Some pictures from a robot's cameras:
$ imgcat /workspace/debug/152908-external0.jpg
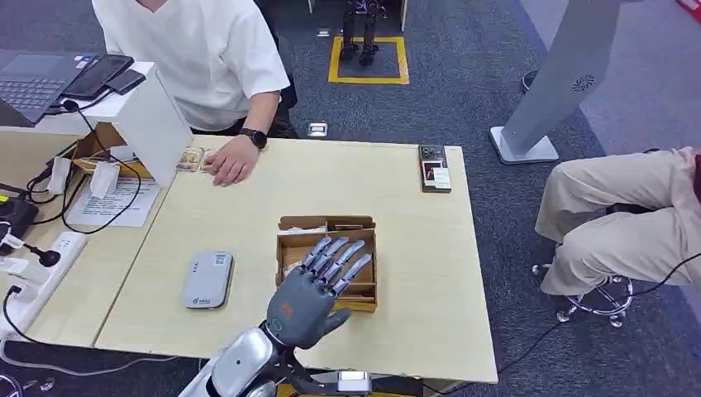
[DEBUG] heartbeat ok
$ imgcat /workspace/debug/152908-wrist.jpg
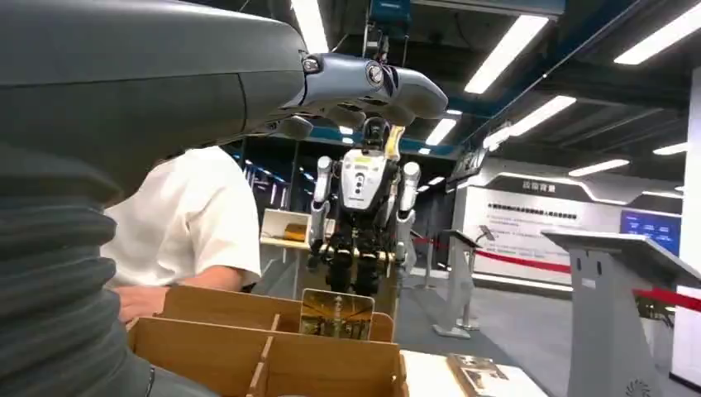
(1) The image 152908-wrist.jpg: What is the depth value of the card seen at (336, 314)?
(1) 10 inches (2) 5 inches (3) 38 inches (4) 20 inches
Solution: (1)
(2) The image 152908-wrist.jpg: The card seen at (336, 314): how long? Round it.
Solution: 2 inches.
